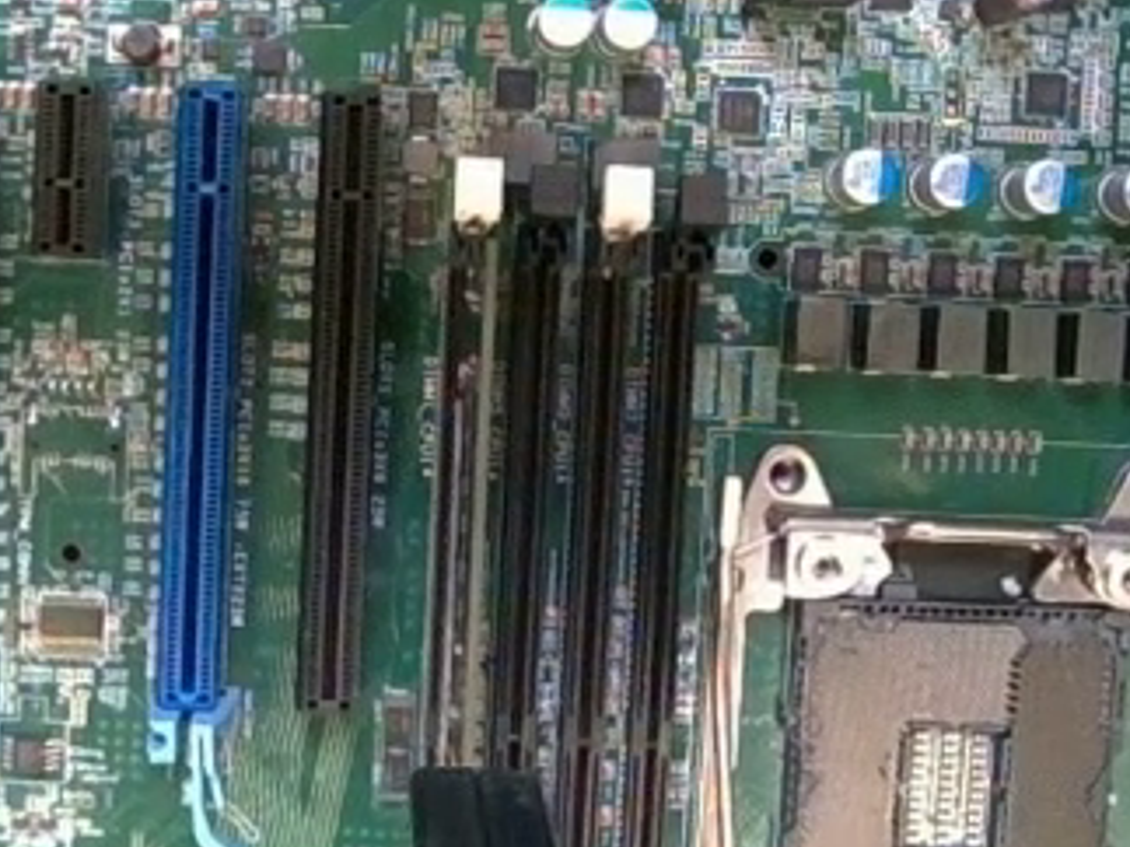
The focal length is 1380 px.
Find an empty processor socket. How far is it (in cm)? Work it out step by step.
Location: (956, 764)
Endpoints: (800, 767), (1106, 793)
Size in the image = sqrt((1106 - 800)**2 + (793 - 767)**2) = 307 px
Actual size ~ 4.8 cm
Depth = focal length * actual size / size in the image = 1380 * 4.8 / 307 = 21.6 cm
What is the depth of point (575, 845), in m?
0.21
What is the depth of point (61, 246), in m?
0.20
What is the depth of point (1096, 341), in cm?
20.2
